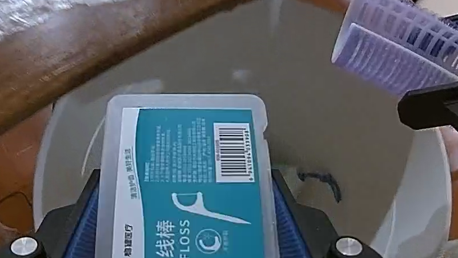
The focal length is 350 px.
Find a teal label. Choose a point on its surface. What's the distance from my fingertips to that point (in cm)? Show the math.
Where the fingertips would meet: at (184, 187), depth ≈ 13.1 cm
Teal label: at (190, 221), depth ≈ 8.9 cm
Forward = object depth - fingertip depth = 8.9 - 13.1 = -4.2 cm
Right of the fingertips ≈ 0.2 cm
Down from the fingertips ≈ -0.2 cm
Total distance = √(forward² + right² + down²) = √((-4.2)² + 0.2² + (-0.2)²) = 4.2 cm
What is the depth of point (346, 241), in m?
0.074
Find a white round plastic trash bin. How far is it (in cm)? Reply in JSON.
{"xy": [424, 181], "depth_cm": 21.6}
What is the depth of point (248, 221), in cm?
9.0
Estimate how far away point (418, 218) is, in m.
0.211
